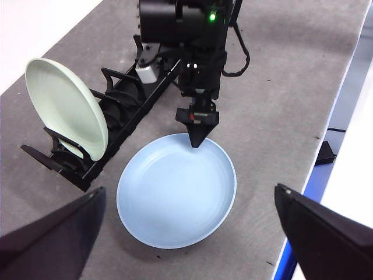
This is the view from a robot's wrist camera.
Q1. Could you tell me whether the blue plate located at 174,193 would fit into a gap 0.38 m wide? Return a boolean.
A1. true

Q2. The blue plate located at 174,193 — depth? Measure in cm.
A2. 44.6 cm

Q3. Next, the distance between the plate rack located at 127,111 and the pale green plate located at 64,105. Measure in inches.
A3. 4.7 in

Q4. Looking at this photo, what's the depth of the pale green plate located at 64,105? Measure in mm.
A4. 490 mm

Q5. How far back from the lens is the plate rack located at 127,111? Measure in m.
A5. 0.554 m

